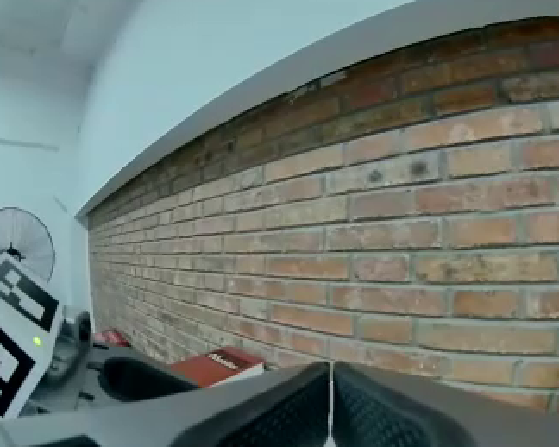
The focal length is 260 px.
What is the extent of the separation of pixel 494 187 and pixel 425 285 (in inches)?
7.75

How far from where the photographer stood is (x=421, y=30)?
0.323m

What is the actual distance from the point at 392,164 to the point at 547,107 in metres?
0.279

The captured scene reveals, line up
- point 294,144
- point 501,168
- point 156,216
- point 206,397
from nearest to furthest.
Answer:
point 206,397, point 501,168, point 294,144, point 156,216

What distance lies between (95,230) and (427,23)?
2.518 meters

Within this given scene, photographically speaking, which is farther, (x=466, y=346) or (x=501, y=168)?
(x=466, y=346)

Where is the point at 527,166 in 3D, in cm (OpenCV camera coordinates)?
(36.1, -9.0, 27.4)

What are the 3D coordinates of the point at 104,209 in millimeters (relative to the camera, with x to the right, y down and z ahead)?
(-1299, -103, 1830)

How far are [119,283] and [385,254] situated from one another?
1.616m

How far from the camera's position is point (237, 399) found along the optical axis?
78 mm

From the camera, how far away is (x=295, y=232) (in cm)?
57.6

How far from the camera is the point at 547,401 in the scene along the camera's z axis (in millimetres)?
218

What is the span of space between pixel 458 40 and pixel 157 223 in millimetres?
1157

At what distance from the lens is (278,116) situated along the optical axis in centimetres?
62.7

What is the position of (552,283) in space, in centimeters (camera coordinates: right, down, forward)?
(38.6, 8.9, 24.1)

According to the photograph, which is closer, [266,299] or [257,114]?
[266,299]

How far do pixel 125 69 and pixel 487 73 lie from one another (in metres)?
1.482

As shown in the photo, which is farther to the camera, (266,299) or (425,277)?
(266,299)

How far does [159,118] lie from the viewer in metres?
0.772

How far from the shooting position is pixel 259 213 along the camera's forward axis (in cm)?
65.8

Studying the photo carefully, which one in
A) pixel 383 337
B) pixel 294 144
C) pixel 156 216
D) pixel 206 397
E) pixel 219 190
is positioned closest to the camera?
pixel 206 397

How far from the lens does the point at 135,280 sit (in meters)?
1.291

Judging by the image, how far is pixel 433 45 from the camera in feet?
1.205
